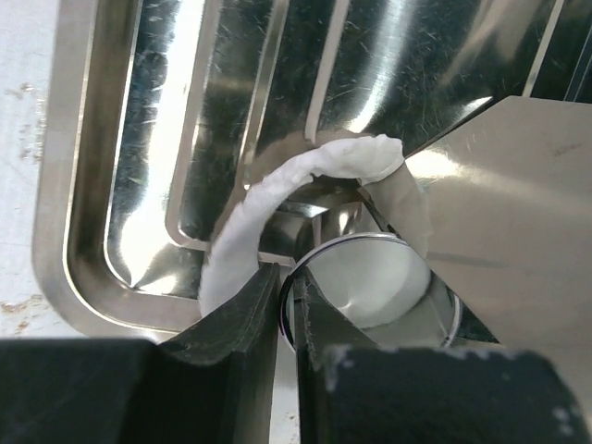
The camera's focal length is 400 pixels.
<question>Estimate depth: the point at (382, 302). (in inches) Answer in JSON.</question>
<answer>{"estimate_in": 7.0}</answer>
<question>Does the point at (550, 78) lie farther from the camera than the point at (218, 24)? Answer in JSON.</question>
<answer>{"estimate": true}</answer>
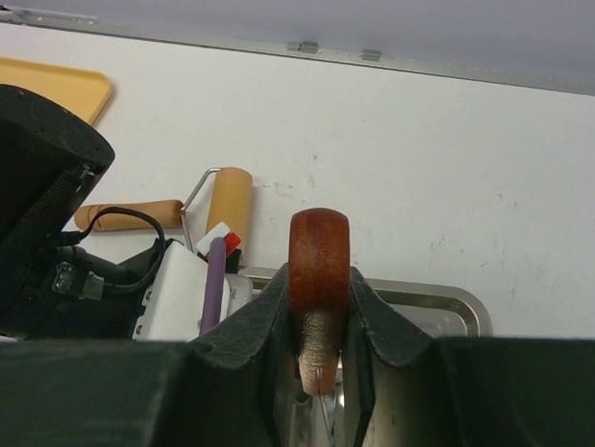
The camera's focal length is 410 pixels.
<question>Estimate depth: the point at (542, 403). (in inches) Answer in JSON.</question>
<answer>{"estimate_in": 1.2}</answer>
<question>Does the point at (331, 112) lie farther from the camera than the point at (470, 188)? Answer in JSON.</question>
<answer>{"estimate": true}</answer>
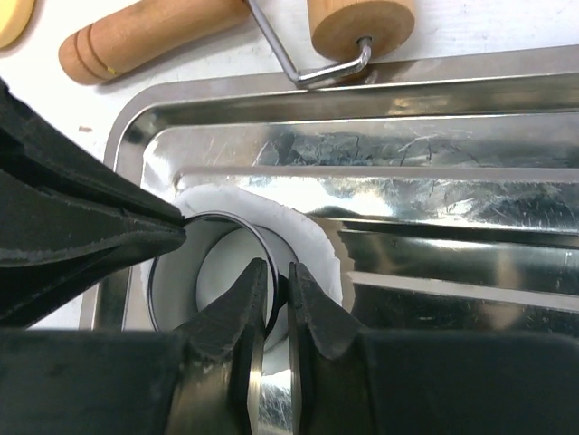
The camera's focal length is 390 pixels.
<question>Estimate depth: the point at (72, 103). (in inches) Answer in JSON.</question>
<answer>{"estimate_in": 9.6}</answer>
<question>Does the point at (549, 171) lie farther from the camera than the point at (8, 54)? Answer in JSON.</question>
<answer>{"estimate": false}</answer>
